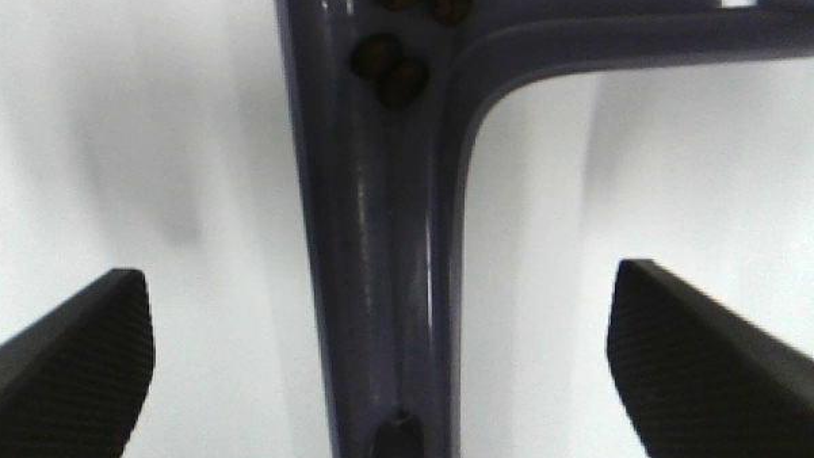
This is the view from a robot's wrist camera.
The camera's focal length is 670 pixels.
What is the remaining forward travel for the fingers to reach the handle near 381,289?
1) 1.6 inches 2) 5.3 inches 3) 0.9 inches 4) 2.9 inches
1
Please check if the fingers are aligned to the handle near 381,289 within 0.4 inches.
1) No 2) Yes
1
